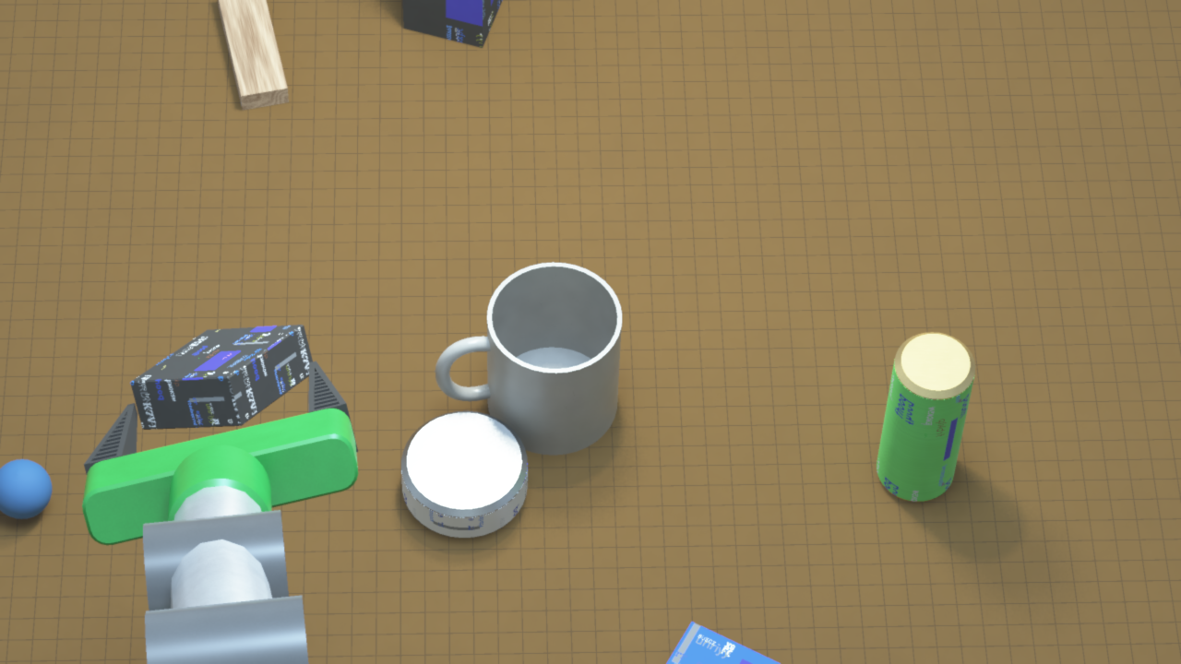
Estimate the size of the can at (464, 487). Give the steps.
True size ≈ 8.8 cm
Endpoints: (464, 411), (464, 538)
Size in the image = 538 - 411 = 127 px
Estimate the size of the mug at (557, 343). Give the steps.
True size ≈ 11.9 cm
Endpoints: (503, 422), (602, 279)
Size in the image = √((602 - 503)² + (422 - 279)²) = 174 px
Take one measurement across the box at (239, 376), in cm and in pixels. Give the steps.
True size ≈ 10.2 cm
Endpoints: (130, 383), (308, 373)
Size in the image = √((308 - 130)² + (383 - 373)²) = 178 px
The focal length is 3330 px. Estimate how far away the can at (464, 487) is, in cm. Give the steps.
Distance from the camera = focal length · true size / size in the image = 3330 · 8.8 / 127 = 230.7 cm
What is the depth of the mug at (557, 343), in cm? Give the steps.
Distance from the camera = focal length · true size / size in the image = 3330 · 11.9 / 174 = 227.7 cm
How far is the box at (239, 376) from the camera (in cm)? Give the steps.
Distance from the camera = focal length · true size / size in the image = 3330 · 10.2 / 178 = 190.8 cm
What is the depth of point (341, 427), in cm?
169.9
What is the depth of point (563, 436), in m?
2.26
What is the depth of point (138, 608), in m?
2.21
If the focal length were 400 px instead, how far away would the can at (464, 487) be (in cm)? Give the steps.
Distance from the camera = focal length · true size / size in the image = 400 · 8.8 / 127 = 27.7 cm
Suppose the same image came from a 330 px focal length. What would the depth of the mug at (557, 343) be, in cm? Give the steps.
Distance from the camera = focal length · true size / size in the image = 330 · 11.9 / 174 = 22.6 cm
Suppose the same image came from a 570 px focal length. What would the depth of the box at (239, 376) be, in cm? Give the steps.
Distance from the camera = focal length · true size / size in the image = 570 · 10.2 / 178 = 32.7 cm
